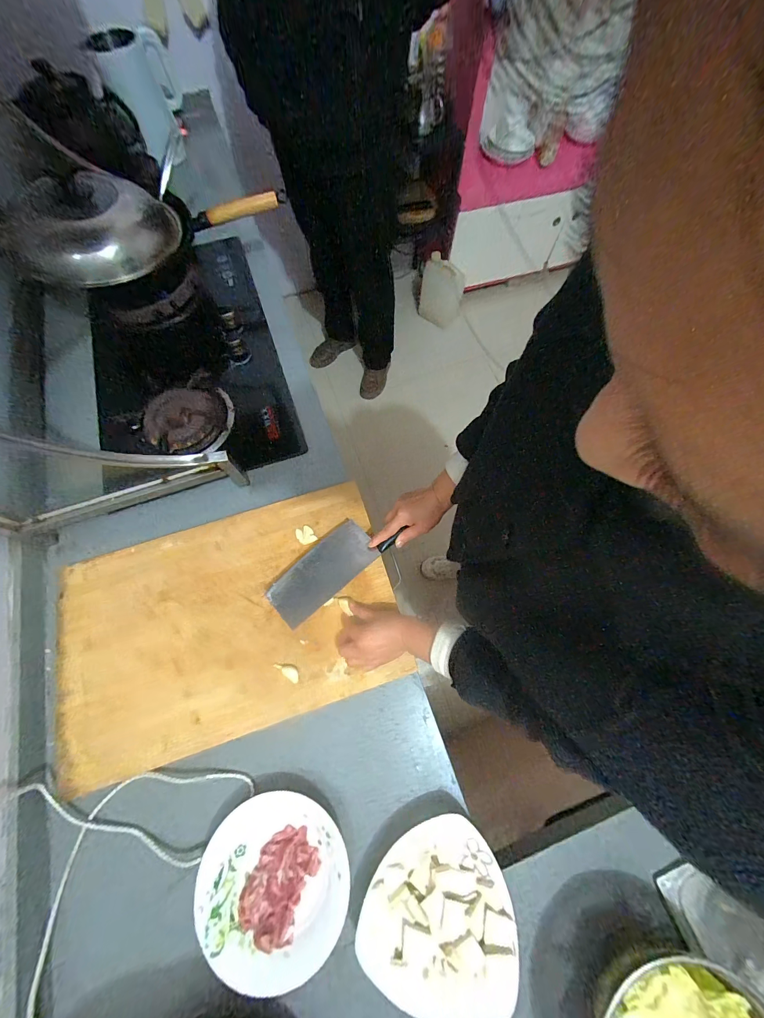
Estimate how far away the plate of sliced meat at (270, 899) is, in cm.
45.5
